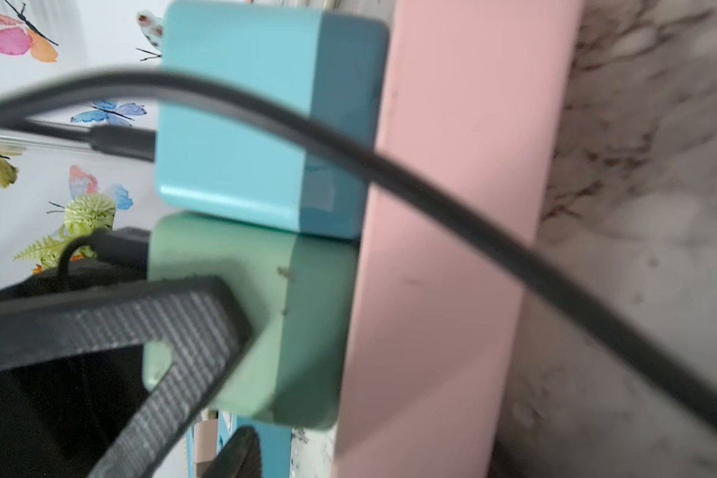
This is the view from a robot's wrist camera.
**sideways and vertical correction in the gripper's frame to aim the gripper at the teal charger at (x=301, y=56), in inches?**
left: 0.3 inches and up: 3.2 inches

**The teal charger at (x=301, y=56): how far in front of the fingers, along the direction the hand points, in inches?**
0.4 inches

